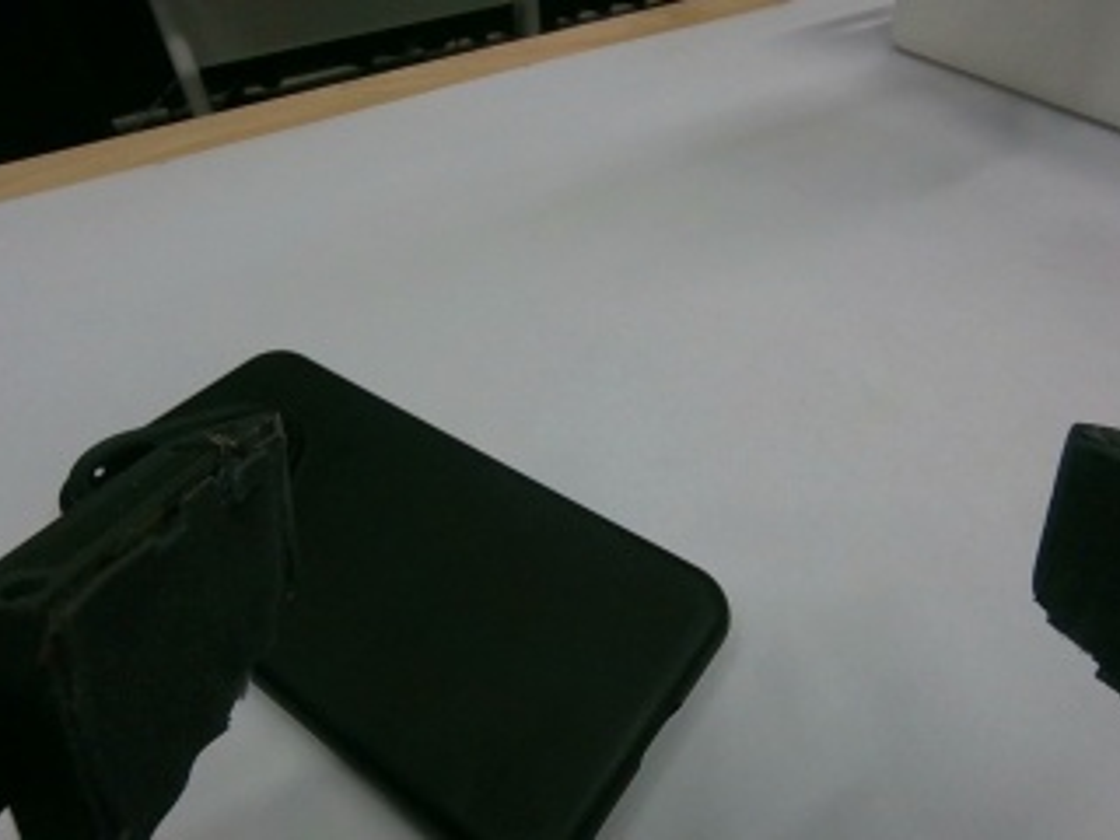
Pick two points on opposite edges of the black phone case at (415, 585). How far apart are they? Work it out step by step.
Real span ≈ 7.8 cm
Endpoints: (332, 742), (485, 455)
Span in pixels = √((485 - 332)² + (742 - 455)²) = 325 px
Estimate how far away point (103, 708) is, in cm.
5.7
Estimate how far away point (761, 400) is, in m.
0.23
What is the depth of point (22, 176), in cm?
37.1
